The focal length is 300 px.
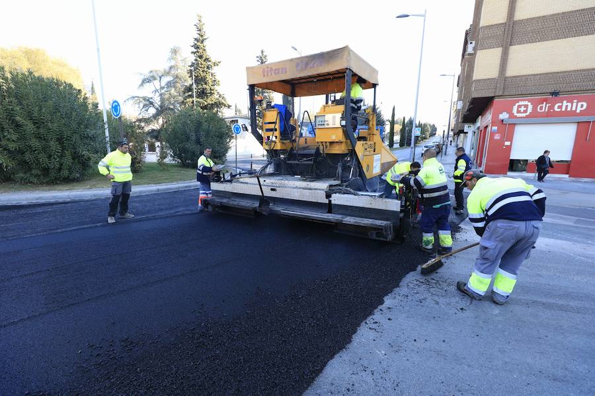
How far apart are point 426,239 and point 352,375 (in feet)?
9.14

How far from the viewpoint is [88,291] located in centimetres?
322

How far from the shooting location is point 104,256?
13.7ft

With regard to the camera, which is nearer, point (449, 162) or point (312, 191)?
point (312, 191)

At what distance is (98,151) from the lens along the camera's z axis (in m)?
11.2

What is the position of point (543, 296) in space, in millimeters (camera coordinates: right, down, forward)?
(2659, 1067, 3238)

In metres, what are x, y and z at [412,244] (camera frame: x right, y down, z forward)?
(1.82, 0.74, 4.73)

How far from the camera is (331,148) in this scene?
5316 millimetres

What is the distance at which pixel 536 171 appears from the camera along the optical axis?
47.8 feet

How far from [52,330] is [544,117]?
726 inches

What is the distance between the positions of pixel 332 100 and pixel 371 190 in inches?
81.3

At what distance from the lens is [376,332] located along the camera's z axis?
2.57m

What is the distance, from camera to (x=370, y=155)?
18.6ft

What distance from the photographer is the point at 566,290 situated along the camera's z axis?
3385 millimetres

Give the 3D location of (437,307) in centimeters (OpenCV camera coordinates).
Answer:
(141, 109, 300)

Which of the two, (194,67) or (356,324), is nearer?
(356,324)

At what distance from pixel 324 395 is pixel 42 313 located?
2693 millimetres

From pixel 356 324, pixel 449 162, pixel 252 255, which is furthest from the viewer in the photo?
pixel 449 162

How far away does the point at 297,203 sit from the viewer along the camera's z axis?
5.09m

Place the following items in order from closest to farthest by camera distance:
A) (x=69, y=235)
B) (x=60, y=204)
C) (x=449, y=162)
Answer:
(x=69, y=235)
(x=60, y=204)
(x=449, y=162)

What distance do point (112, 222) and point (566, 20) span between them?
18.7 meters

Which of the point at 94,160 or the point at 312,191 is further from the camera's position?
the point at 94,160

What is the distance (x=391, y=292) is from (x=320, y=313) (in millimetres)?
916
